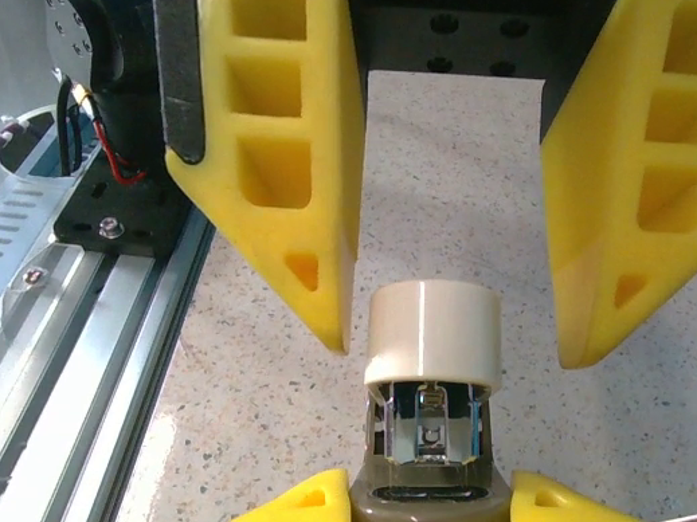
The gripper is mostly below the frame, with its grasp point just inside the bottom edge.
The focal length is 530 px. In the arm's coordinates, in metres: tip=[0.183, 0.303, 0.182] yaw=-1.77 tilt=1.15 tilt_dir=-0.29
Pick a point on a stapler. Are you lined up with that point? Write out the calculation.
Stapler: pixel (433, 334)
Where the gripper would land if it went straight down: (434, 505)
Gap right in the image ≈ -0.007 m
Gap up in the image ≈ 0.014 m
Image right, in the arm's axes = (cos(yaw), sin(yaw)) = (cos(-1.77), sin(-1.77)) = (-0.198, -0.980)
Image up, in the arm's axes = (-sin(yaw), cos(yaw)) = (0.980, -0.198)
Move = gap right · image right + gap up · image up = -0.007 · (-0.198, -0.980) + 0.014 · (0.980, -0.198) = (0.015, 0.004) m
Target = tip + move = (0.183, 0.303) + (0.015, 0.004) = (0.198, 0.307) m
Distance to move = √(0.015² + 0.004²) = 0.016 m
Lined up (within 0.02 m)? 0.016 < 0.02, so yes
